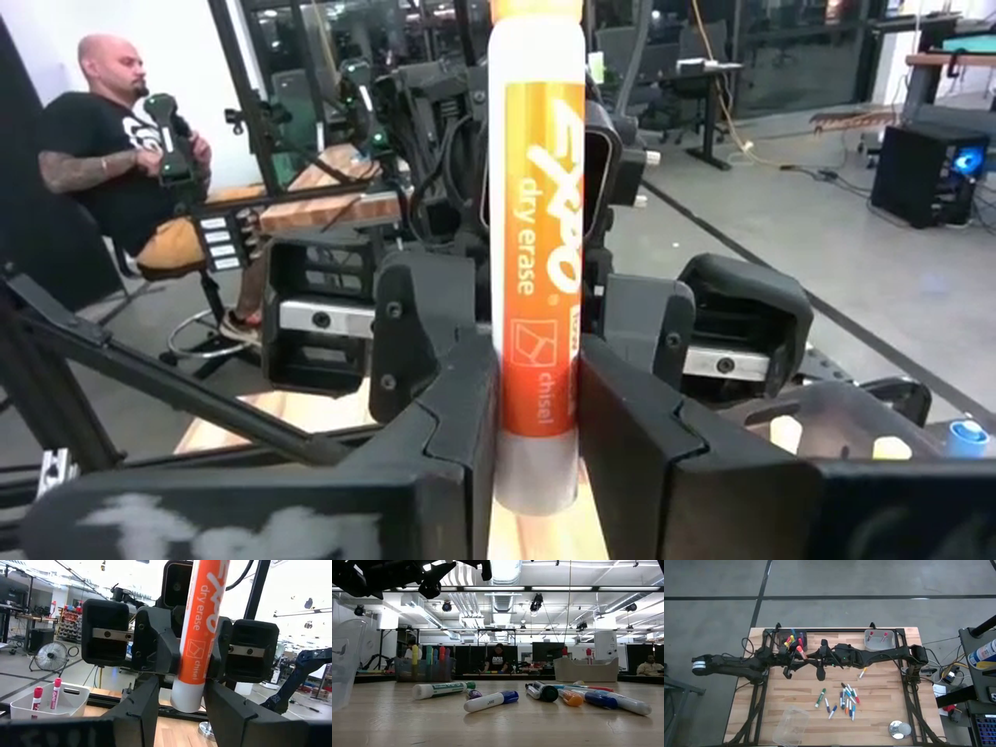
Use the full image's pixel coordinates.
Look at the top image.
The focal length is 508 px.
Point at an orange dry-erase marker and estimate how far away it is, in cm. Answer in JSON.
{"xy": [536, 266], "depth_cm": 9.0}
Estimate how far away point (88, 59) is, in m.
1.596
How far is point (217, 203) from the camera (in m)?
1.499
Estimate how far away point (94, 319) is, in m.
2.809
